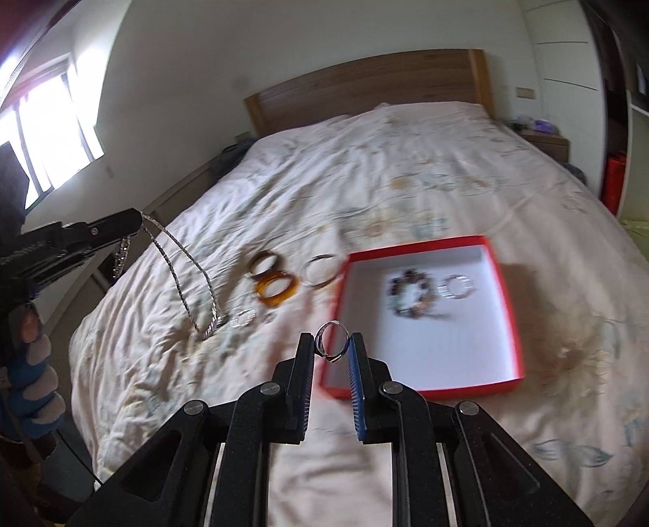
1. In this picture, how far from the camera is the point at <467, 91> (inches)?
46.6 in.
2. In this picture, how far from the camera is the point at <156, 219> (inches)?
56.5 in.
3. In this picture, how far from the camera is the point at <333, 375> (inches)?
10.7 in.
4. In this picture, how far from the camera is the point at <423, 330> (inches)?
11.1 in.
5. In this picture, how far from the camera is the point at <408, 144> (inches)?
33.3 in.
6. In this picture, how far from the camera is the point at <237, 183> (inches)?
43.6 in.
